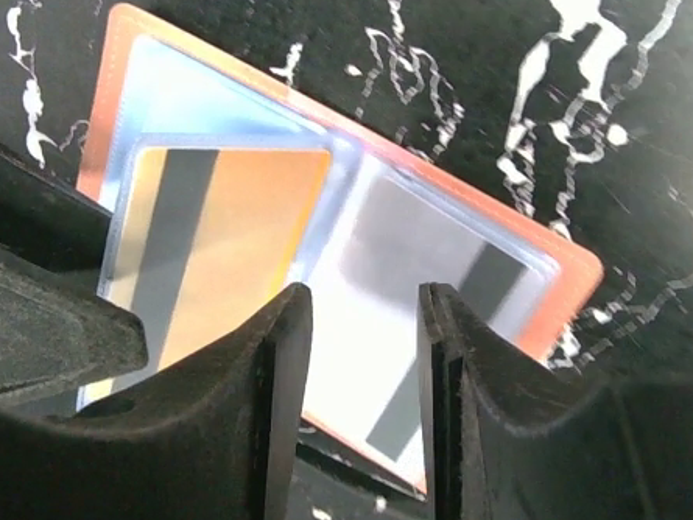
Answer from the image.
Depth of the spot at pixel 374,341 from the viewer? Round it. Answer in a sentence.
The estimated depth of the spot at pixel 374,341 from the camera is 19cm.
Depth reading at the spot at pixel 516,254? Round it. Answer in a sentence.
The spot at pixel 516,254 lies at roughly 16cm from the camera.
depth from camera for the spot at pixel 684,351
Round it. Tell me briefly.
The depth of the spot at pixel 684,351 is 16cm.
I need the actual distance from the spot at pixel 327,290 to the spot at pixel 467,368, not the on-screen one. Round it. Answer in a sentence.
The spot at pixel 327,290 and the spot at pixel 467,368 sit about 10cm from each other.
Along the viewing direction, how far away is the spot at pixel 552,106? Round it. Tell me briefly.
The spot at pixel 552,106 sits 15cm from the camera.
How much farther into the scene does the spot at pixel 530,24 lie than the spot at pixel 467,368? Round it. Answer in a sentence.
Subtracting the depth of the spot at pixel 467,368 from that of the spot at pixel 530,24 gives 5cm.
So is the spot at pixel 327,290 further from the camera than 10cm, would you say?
yes
